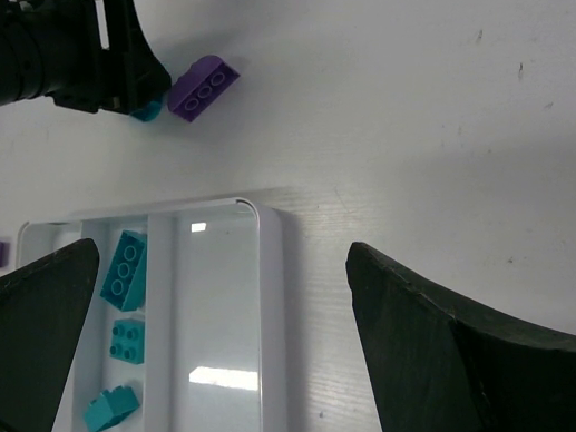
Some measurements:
Operator: If the photo were rotated a quarter turn clockwise, would the purple brick @ (194,92) end up nearer the bottom or top?
(1) top
(2) bottom
Robot: 1
Operator: Does the left side of the frame lie nearer to the purple brick @ (194,92) than the right side does?
(1) yes
(2) no
Robot: 1
